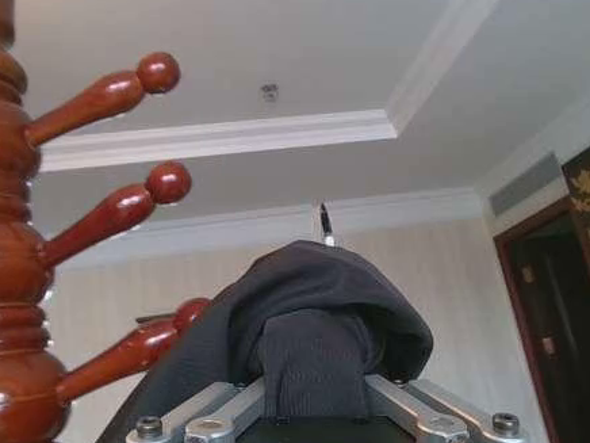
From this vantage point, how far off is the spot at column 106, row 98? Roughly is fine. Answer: About 0.38 metres
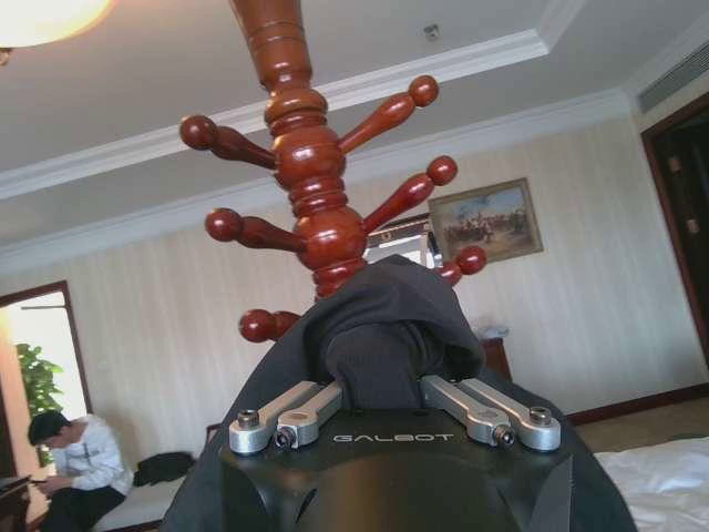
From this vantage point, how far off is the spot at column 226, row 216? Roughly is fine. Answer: About 0.36 metres
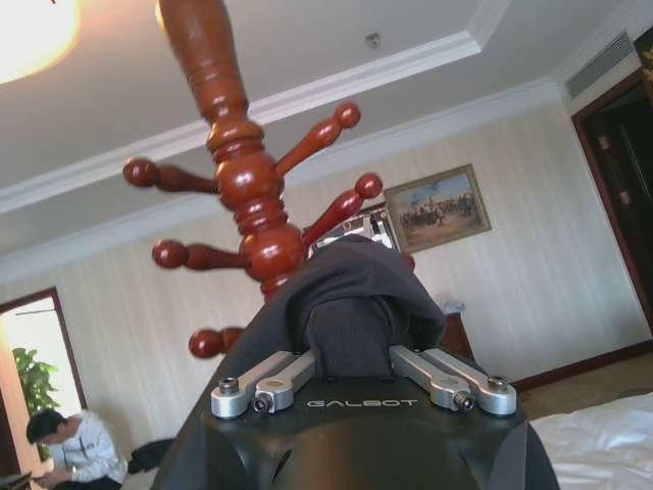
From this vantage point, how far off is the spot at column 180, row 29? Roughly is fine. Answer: About 0.46 metres
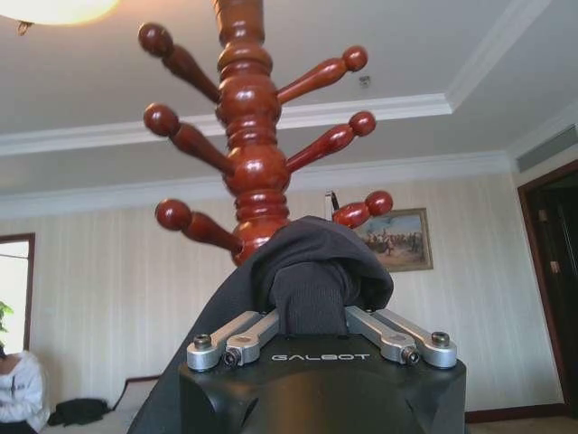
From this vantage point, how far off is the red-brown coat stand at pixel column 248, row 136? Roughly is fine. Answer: About 0.42 metres
